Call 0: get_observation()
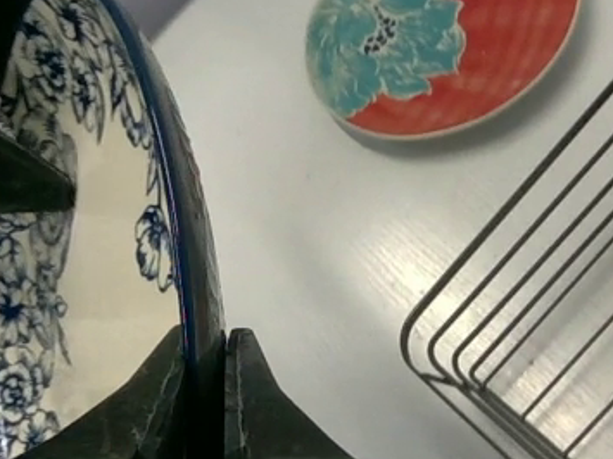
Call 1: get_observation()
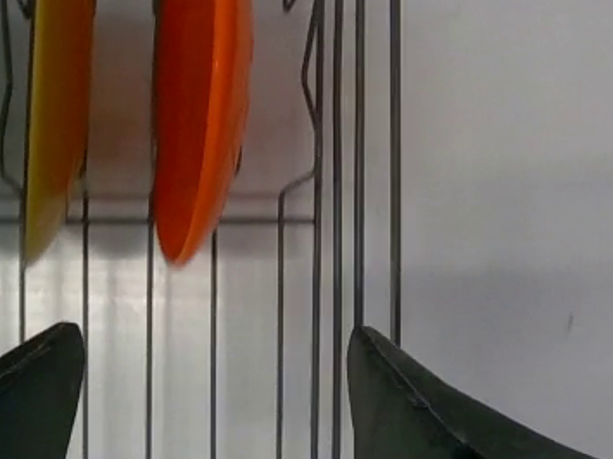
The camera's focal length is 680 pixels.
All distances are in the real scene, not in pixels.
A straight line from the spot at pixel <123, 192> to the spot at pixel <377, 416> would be 9.1 inches long.
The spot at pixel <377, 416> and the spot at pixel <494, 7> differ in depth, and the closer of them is the spot at pixel <377, 416>.
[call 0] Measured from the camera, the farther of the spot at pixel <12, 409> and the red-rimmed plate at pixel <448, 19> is the red-rimmed plate at pixel <448, 19>.
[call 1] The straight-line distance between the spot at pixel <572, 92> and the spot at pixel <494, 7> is 2.1 inches.
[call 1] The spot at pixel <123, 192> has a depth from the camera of 12.7 inches.
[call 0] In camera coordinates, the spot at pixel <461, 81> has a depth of 20.8 inches.
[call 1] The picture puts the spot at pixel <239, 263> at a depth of 12.7 inches.
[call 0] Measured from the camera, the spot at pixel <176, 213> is 4.8 inches away.
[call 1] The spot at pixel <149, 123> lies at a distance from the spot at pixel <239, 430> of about 6.1 inches.
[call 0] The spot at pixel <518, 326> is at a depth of 18.1 inches.
